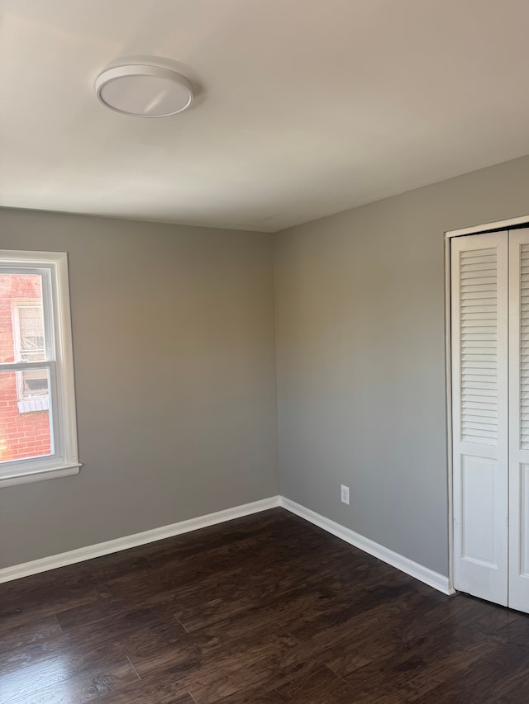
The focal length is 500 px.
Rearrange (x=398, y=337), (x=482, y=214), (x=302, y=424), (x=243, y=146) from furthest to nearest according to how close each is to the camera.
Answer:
(x=302, y=424), (x=398, y=337), (x=482, y=214), (x=243, y=146)

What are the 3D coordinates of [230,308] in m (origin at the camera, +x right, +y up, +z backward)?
(-0.27, 0.34, -3.94)

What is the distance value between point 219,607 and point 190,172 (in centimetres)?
234

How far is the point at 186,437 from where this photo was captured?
12.4 ft

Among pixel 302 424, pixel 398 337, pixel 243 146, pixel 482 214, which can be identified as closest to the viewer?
pixel 243 146

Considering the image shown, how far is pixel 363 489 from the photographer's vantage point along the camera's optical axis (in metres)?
3.42

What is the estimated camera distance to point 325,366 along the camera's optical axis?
368 cm

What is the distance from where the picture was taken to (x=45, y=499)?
326cm

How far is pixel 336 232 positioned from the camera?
3.49 meters

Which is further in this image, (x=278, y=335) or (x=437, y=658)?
(x=278, y=335)

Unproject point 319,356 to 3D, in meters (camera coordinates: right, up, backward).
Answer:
(0.41, -0.04, -3.73)

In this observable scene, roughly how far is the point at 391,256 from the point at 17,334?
2403mm

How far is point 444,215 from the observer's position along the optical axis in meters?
2.76

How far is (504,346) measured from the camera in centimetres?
255

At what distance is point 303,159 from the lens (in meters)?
2.30

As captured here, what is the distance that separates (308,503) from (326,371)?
1097mm

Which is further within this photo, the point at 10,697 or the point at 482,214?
the point at 482,214

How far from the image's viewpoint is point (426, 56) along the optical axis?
143 centimetres

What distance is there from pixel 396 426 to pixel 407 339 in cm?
55

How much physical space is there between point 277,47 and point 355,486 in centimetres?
283

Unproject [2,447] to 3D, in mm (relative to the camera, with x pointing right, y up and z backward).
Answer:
(-1664, -608, -3188)

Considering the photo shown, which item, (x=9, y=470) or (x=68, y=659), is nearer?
(x=68, y=659)

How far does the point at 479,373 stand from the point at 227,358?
192 centimetres
